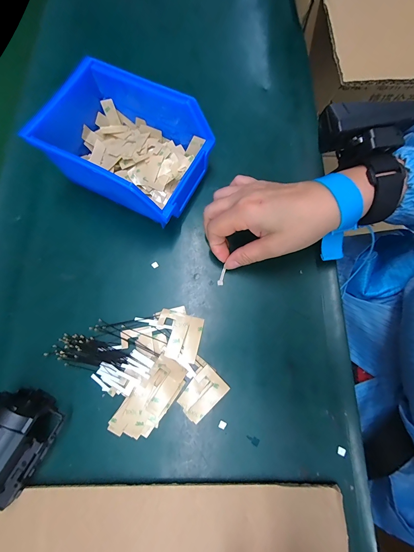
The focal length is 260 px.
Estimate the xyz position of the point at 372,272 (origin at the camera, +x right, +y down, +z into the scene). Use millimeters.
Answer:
(197, -5, 312)

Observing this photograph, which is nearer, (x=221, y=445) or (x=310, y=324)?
(x=221, y=445)

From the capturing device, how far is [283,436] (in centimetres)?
22.7

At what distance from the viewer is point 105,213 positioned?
11.10 inches

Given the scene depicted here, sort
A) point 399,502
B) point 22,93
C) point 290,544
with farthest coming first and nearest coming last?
point 22,93 → point 399,502 → point 290,544

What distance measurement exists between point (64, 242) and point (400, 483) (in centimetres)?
41.6

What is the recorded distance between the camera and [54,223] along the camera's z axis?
0.280m

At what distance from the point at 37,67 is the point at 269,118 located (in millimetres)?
310

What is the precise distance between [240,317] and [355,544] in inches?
7.60

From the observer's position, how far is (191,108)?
245 millimetres

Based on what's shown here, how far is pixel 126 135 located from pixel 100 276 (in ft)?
0.524

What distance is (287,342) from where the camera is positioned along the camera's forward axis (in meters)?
0.252

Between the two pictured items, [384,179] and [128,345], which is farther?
[128,345]

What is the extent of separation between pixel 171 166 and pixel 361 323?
0.881 feet

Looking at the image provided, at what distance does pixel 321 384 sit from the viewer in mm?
239

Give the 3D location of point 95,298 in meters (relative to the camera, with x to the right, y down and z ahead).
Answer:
(-0.111, 0.022, 0.259)

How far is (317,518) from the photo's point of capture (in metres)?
0.203

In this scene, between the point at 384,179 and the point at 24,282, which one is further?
the point at 24,282

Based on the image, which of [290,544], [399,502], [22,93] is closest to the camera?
[290,544]

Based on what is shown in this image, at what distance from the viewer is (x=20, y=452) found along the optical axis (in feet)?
0.646

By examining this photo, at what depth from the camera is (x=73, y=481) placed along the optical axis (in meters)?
0.213

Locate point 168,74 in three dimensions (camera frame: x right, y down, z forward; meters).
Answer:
(-0.049, -0.260, 0.337)

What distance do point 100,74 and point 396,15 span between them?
35.0 cm
